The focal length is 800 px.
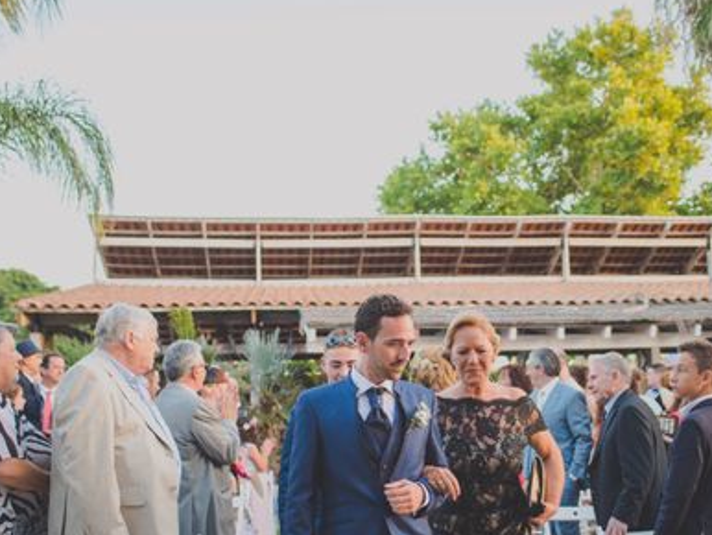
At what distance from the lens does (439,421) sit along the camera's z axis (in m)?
3.68

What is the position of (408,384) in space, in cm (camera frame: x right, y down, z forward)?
(22, 49, 329)

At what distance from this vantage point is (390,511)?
9.89ft

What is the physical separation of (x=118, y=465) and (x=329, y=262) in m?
14.9

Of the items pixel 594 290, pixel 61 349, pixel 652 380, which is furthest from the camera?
pixel 594 290

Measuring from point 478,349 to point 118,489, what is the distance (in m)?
1.82

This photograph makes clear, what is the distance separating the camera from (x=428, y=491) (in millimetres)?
3088

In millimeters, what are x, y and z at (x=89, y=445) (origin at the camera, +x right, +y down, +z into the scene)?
(-1220, 816, 3622)

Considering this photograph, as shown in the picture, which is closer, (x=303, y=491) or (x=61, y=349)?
(x=303, y=491)

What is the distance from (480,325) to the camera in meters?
3.69

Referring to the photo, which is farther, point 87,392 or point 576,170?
point 576,170

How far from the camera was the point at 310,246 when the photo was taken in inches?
714

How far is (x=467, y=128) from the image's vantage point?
31821 millimetres

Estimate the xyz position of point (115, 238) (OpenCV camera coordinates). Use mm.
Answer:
(-5265, -607, 17661)

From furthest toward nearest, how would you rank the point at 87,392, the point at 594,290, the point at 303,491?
1. the point at 594,290
2. the point at 87,392
3. the point at 303,491

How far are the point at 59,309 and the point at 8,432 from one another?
12161 mm

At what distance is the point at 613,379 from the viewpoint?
5563 mm

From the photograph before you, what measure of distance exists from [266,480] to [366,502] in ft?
23.8

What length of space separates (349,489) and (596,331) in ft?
48.3

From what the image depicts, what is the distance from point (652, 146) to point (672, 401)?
21387 millimetres

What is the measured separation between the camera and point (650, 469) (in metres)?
5.08

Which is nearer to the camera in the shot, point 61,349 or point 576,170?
point 61,349

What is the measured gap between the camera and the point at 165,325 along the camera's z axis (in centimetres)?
1669
